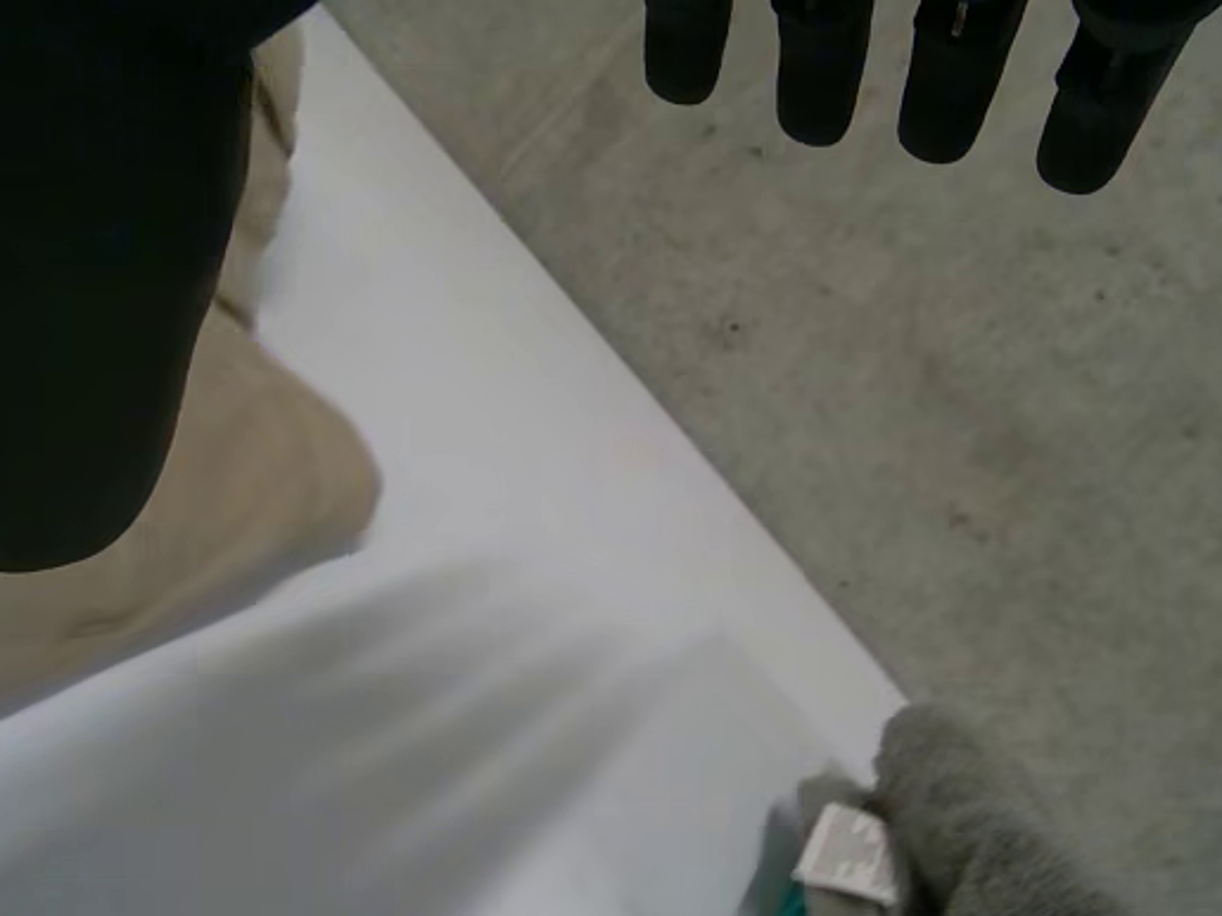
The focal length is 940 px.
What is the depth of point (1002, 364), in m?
0.599
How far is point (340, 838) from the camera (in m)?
0.234
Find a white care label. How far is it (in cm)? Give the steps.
Position in the image: (845, 857)
Endpoints: (806, 840), (891, 862)
Size in pixels = √((891 - 806)² + (862 - 840)²) = 88 px
Physical size ≈ 2.8 cm
Depth = focal length · physical size / size in pixels = 940 · 2.8 / 88 = 29.9 cm
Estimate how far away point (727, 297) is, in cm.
65.8
